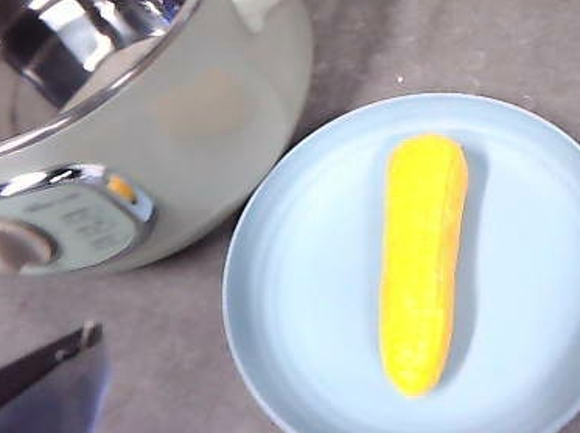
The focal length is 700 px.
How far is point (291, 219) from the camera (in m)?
0.39
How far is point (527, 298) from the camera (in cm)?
33.8
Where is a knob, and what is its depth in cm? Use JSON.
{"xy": [3, 244], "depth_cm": 32.7}
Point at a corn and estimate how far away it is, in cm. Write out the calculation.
Position in the image: (428, 169)
Edge pixels: (404, 392), (432, 135)
Apparent size = √((432 − 404)² + (392 − 135)²) = 259 px
Actual size ≈ 12.8 cm
Distance = focal length × actual size ÷ apparent size = 700 × 12.8 ÷ 259 = 34.6 cm
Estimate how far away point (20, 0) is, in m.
0.43
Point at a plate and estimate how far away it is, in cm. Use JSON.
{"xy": [546, 228], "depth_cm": 35.3}
